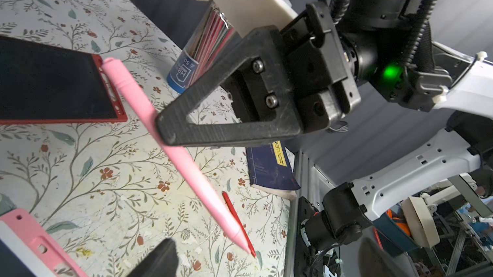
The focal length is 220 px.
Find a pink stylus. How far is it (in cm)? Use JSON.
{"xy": [114, 68], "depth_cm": 10.0}
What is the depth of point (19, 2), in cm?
35.6
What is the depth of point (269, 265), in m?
0.37
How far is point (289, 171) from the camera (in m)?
0.56
